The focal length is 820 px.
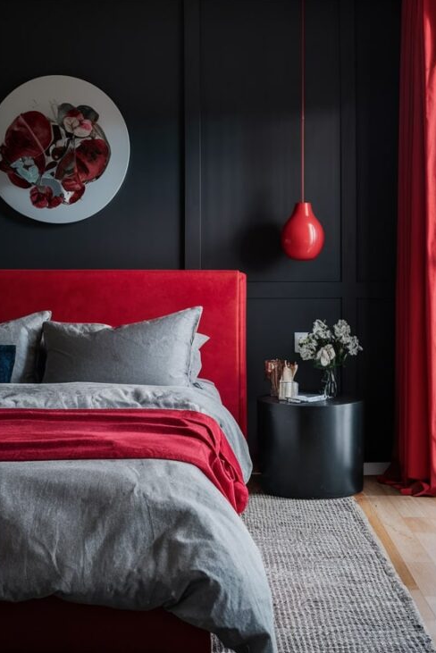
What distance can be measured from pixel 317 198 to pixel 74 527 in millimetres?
2761

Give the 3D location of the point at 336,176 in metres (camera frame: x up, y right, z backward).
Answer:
(0.83, 0.65, -4.51)

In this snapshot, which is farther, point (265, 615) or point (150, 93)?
point (150, 93)

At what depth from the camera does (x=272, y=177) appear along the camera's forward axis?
4498 millimetres

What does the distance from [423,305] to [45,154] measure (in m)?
2.16

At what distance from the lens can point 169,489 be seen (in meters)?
2.29

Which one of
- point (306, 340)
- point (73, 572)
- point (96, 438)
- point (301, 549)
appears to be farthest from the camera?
point (306, 340)

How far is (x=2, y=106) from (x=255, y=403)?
2.12 meters

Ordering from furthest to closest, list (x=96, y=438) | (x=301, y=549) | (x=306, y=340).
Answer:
(x=306, y=340) > (x=301, y=549) > (x=96, y=438)

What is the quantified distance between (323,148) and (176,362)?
155 centimetres

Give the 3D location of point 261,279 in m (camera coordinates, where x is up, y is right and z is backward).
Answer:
(0.26, 0.24, -4.52)

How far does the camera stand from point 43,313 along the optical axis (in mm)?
4113

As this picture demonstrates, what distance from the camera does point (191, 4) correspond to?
4.43m

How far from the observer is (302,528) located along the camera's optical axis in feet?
11.5

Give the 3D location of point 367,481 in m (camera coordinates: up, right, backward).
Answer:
(-0.82, 0.79, -4.36)

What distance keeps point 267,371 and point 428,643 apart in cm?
193

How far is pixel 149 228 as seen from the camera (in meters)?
4.51

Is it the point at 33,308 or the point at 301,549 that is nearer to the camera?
the point at 301,549

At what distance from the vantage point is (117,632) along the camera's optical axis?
7.30ft

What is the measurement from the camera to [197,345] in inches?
161

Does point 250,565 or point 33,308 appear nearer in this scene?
point 250,565

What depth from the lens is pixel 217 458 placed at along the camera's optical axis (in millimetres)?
2955

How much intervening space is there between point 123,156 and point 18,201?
622 millimetres
